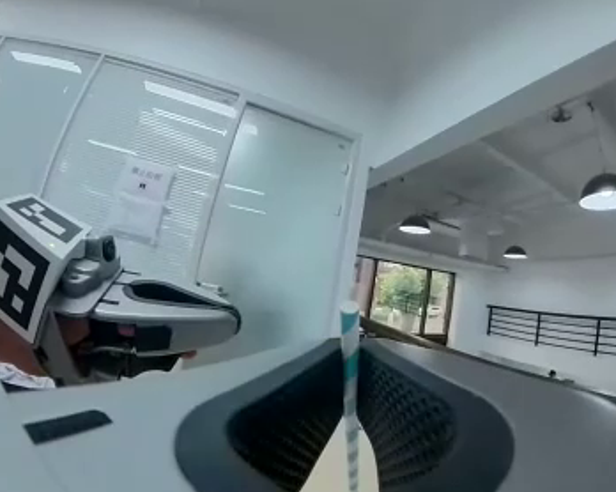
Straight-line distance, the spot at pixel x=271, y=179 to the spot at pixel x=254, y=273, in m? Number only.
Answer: 0.66
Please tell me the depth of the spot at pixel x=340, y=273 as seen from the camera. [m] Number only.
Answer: 1.95
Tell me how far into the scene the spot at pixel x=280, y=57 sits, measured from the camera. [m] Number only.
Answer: 1.85
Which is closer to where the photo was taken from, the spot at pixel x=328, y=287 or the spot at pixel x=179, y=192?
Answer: spot at pixel x=179, y=192
